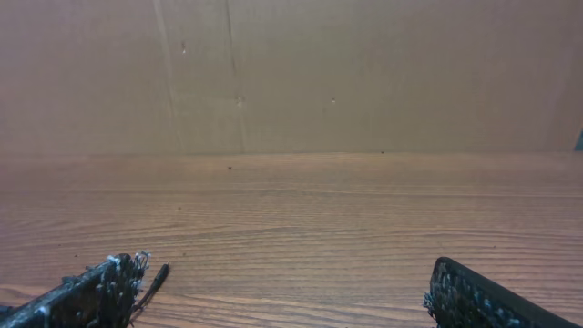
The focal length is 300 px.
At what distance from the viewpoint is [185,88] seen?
2.019ft

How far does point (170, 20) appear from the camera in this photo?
0.563 meters

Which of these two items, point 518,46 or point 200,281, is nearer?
point 200,281

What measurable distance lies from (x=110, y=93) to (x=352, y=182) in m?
0.545

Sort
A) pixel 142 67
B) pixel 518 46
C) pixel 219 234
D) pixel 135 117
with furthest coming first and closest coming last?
1. pixel 135 117
2. pixel 142 67
3. pixel 518 46
4. pixel 219 234

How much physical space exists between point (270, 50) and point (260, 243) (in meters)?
0.367

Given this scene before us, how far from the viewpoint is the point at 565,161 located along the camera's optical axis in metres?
0.528

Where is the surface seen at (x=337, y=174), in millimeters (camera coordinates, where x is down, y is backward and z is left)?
(21, -540, -89)

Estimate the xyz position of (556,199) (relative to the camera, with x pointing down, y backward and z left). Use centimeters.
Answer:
(5.4, -42.8, -39.1)

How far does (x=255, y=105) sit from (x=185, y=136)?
0.587ft

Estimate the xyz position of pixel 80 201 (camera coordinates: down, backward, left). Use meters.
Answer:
(0.068, -0.509, 0.362)

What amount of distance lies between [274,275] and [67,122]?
2.113ft

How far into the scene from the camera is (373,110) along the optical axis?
0.589 metres

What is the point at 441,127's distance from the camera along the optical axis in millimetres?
587

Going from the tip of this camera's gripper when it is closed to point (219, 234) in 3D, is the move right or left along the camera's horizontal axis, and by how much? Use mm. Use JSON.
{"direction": "left", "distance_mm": 95}

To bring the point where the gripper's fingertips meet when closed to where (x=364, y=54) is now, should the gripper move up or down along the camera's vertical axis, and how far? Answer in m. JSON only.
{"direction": "up", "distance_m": 0.237}

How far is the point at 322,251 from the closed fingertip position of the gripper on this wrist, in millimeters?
284

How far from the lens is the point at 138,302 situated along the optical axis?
12.18 inches

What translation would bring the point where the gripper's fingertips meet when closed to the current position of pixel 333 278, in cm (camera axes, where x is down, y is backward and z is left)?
(9.3, -23.1, -5.0)

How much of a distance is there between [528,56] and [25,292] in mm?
817

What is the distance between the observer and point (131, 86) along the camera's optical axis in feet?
2.057

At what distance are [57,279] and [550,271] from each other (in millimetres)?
556

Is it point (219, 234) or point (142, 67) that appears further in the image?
point (142, 67)

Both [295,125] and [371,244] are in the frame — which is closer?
[371,244]

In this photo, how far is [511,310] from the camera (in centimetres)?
6.2

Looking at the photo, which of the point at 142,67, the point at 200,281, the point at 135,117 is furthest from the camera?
the point at 135,117

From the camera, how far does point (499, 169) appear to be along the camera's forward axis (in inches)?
20.44
